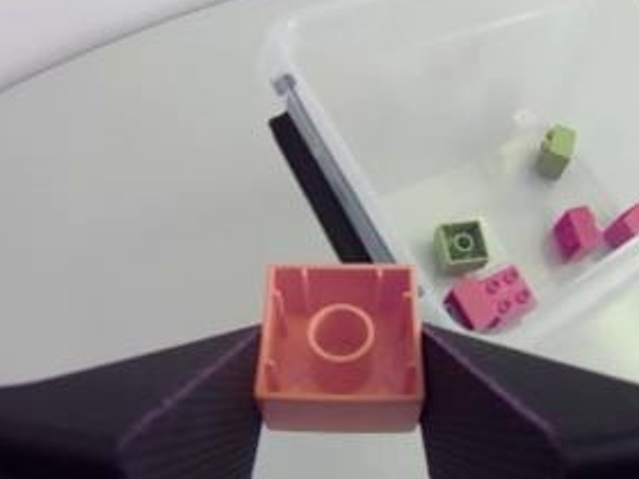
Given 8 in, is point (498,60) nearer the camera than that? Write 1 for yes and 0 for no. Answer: 0
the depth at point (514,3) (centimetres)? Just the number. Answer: 28.5
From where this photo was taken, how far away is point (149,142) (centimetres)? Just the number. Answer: 42.5
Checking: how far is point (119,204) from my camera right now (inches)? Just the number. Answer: 15.7
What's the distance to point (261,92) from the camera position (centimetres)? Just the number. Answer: 44.7
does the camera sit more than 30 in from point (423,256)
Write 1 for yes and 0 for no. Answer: 0
